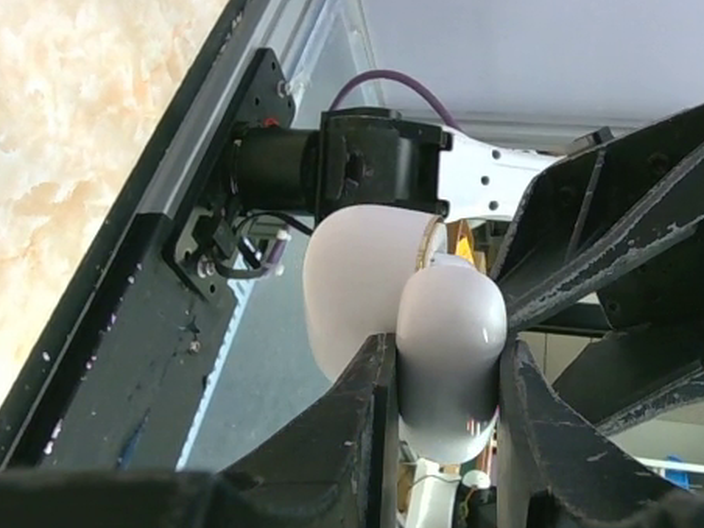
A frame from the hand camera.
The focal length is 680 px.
Input: Quick one: pixel (239, 148) or the case @ (446, 385), which is farther out from the camera?
Output: Pixel (239, 148)
Input: Pixel (591, 108) is how far from the camera in centimetres?
Output: ~76.9 centimetres
Input: Does pixel (122, 362) lie farther from the camera than pixel (542, 464)? (yes/no)
Output: Yes
Input: Measure the straight-line distance from the case @ (446, 385) to pixel (422, 145). (in centimetres)
Output: ~33.1 centimetres
Input: camera to pixel (569, 260) distance pls
(in centimetres)
Output: ~16.3 centimetres
Input: From the camera, how far is pixel (502, 56) in centimetres?
Output: ~74.6 centimetres
